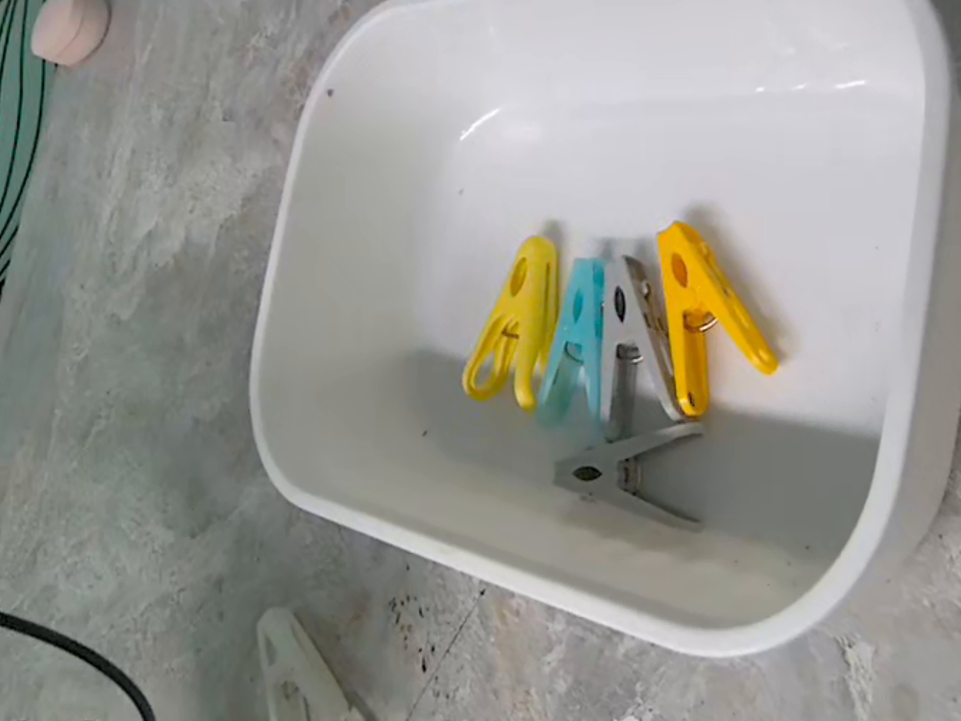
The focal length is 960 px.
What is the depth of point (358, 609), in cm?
37.9
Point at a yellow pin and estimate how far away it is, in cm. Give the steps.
Pixel: (521, 324)
Edges: (502, 380), (537, 237)
Apparent size = sqrt((537 - 502)^2 + (380 - 237)^2) = 147 px
Actual size: about 5.1 cm
Depth = focal length * actual size / apparent size = 960 * 5.1 / 147 = 33.3 cm
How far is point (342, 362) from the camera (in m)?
0.369
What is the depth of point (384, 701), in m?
0.360
